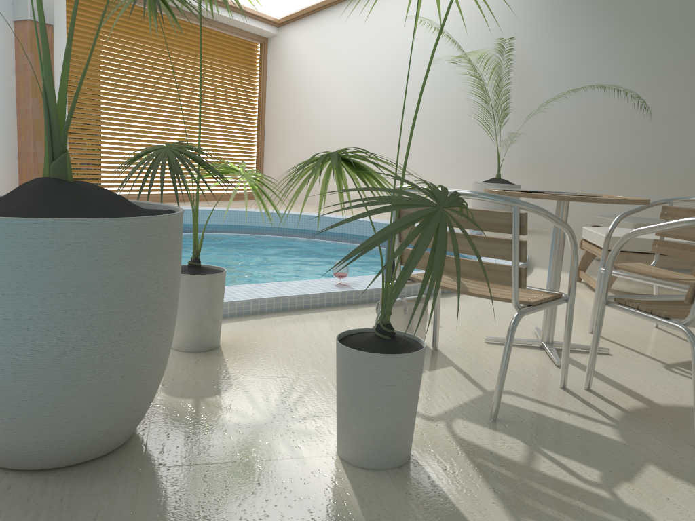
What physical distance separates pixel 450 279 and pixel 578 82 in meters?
7.27

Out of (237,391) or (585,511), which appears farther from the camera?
(237,391)

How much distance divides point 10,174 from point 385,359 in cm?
709

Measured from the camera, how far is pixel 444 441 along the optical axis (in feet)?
5.85

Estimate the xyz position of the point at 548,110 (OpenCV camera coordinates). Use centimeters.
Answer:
(294, -219, 882)

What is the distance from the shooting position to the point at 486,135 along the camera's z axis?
9.31 m

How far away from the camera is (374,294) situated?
355cm

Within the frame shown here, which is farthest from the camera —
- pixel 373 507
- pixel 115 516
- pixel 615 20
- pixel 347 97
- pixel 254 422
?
pixel 347 97

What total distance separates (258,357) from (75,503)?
3.64 feet

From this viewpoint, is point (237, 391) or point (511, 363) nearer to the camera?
point (237, 391)

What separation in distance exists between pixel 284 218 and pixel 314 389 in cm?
623

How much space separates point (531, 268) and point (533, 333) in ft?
7.15

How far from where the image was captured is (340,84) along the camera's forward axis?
1053 centimetres

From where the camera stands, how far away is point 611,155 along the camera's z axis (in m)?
8.44

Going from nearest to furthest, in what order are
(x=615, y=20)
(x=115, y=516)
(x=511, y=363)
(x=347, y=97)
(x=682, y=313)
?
1. (x=115, y=516)
2. (x=682, y=313)
3. (x=511, y=363)
4. (x=615, y=20)
5. (x=347, y=97)

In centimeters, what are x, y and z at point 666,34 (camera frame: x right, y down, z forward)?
(421, -299, 795)

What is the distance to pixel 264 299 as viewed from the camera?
123 inches

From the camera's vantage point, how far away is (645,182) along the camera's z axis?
8.26 m

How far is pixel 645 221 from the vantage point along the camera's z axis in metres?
5.40

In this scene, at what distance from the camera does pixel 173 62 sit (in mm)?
9640

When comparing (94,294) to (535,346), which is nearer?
(94,294)

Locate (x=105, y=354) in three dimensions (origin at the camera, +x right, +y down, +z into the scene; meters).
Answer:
(-0.57, 0.22, 1.41)

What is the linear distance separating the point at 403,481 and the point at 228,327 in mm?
1504
